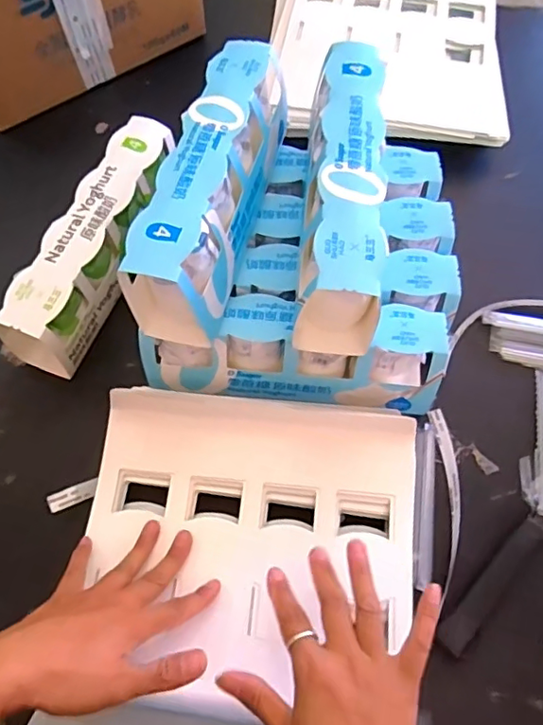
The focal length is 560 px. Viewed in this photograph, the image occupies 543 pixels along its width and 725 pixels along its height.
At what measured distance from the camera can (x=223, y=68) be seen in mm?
496

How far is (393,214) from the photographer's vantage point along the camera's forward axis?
54.6 centimetres

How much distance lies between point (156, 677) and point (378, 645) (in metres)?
0.141

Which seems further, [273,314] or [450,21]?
[450,21]

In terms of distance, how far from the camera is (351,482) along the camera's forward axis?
0.490 metres

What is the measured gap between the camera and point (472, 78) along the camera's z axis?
707mm

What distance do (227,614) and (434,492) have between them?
21.8 cm

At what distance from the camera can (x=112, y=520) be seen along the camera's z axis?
483mm

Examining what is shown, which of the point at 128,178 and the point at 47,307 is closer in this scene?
the point at 47,307

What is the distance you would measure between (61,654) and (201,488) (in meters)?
0.179

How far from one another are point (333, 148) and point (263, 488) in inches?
11.53

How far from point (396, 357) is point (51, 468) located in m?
0.347

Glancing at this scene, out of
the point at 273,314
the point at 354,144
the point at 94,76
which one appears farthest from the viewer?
the point at 94,76

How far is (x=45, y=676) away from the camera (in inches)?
12.97

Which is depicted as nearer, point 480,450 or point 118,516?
point 118,516

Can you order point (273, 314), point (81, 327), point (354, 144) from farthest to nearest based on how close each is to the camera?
1. point (81, 327)
2. point (273, 314)
3. point (354, 144)

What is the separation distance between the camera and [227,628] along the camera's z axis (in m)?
0.439

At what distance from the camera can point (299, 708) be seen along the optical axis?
0.333 meters

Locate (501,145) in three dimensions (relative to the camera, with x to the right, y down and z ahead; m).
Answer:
(0.278, -0.262, 0.675)

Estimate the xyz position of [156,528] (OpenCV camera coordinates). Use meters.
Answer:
(-0.097, 0.140, 0.472)

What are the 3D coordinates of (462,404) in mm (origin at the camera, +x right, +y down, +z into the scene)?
(196, 43, 573)

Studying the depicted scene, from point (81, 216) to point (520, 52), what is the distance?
643mm

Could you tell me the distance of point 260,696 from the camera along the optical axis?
347 millimetres
